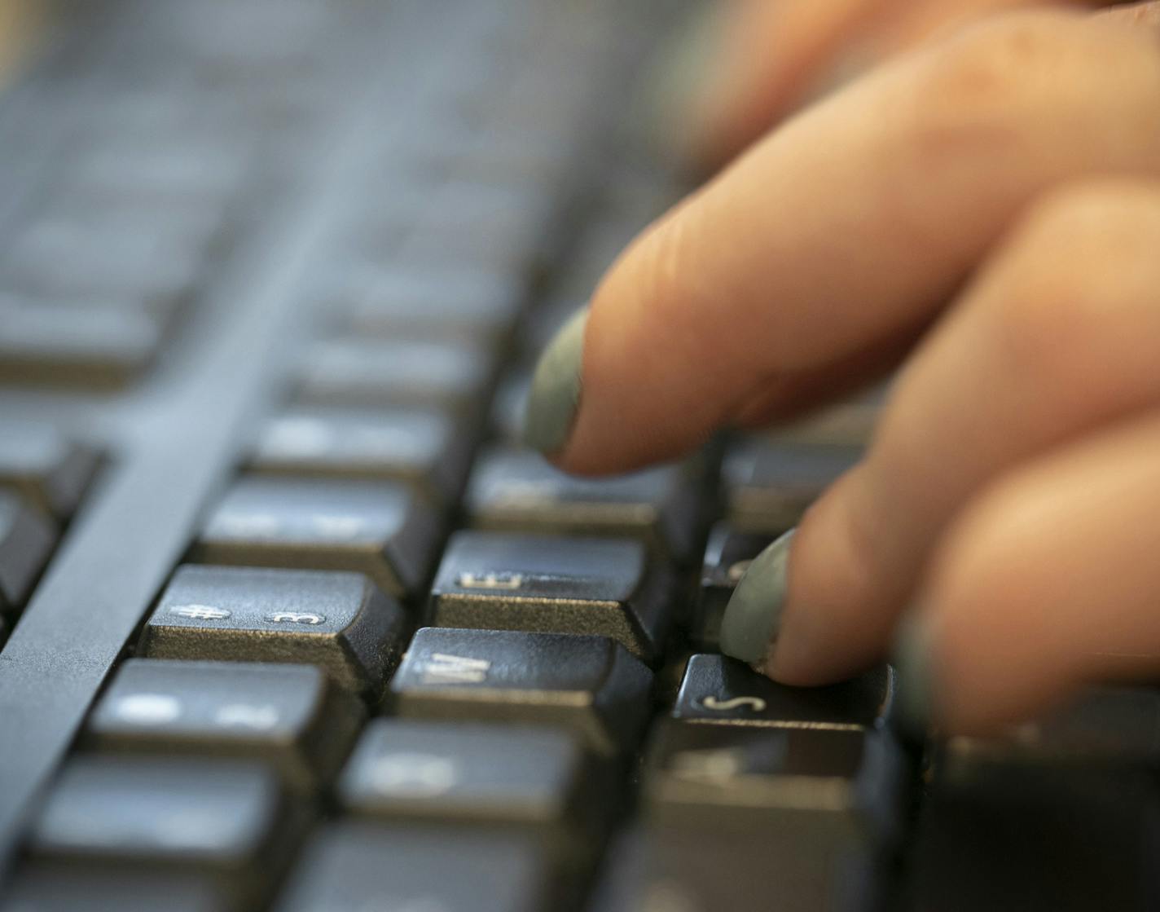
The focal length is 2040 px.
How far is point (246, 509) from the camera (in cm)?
15.6
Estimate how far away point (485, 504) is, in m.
0.158
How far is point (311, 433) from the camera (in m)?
0.166
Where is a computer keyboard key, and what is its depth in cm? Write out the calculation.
Pixel: (230, 715)
Edge pixels: (98, 703), (360, 726)
Apparent size = √((360 − 98)² + (726 − 703)²) = 263 px
Actual size ≈ 1.7 cm
Depth = focal length × actual size / apparent size = 2040 × 1.7 / 263 = 13.2 cm
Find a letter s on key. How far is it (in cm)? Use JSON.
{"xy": [733, 703], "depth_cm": 13.2}
